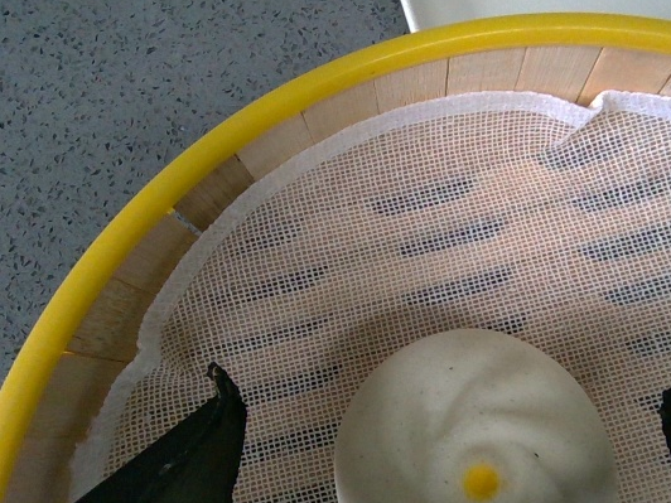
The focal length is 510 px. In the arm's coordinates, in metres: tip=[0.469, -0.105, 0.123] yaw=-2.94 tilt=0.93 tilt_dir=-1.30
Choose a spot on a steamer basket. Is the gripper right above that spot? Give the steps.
Steamer basket: pixel (570, 57)
Where the gripper would land: (446, 404)
Error right in the picture: about 0.028 m
Error up in the picture: about 0.074 m
Picture right, in the arm's axes = (cos(yaw), sin(yaw)) = (cos(-2.94), sin(-2.94)) = (-0.980, -0.200)
Picture up, in the arm's axes = (-sin(yaw), cos(yaw)) = (0.200, -0.980)
Move = error right * picture right + error up * picture up = 0.028 * (-0.980, -0.200) + 0.074 * (0.200, -0.980) = (-0.013, -0.078) m
New position = tip + move = (0.469, -0.105) + (-0.013, -0.078) = (0.456, -0.183) m
Length of the move = sqrt((-0.013)^2 + (-0.078)^2) = 0.079 m
Lined up (within 0.02 m)? 0.079 >= 0.02, so no
